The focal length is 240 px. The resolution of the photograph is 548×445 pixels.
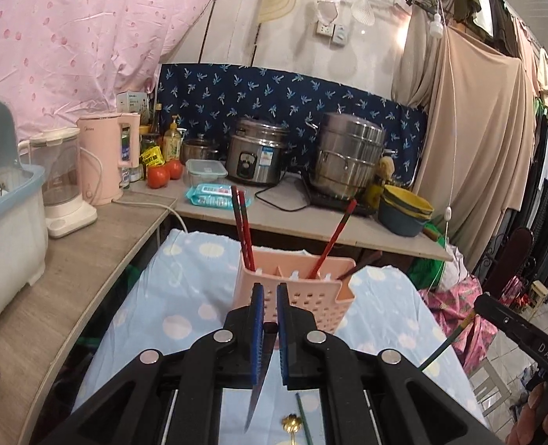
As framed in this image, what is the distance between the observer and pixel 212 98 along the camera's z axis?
3.487ft

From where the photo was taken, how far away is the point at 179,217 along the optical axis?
0.614 m

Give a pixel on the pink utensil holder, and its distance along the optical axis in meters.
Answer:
(309, 298), 0.318 meters

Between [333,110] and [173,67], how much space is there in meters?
0.853

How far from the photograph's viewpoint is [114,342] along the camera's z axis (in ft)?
0.899

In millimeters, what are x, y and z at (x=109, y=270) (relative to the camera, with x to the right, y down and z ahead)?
(-294, 84, 352)

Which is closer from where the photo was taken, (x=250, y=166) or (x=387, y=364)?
(x=387, y=364)

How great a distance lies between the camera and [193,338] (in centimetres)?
32.9

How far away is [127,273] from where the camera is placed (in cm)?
42.9

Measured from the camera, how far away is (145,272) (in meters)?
0.432

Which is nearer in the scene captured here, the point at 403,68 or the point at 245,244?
the point at 245,244

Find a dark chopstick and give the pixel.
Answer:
(257, 395)

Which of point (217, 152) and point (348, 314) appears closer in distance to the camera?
point (348, 314)

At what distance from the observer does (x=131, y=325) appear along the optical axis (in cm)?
31.1

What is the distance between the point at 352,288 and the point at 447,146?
3.355 feet

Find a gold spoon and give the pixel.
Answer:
(294,438)

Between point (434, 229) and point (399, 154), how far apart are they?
506mm

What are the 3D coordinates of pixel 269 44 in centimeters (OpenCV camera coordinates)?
(-2.1, -94.2, 102.3)

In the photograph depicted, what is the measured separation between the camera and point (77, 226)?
1.335 ft

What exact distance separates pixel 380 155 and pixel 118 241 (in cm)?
90.5
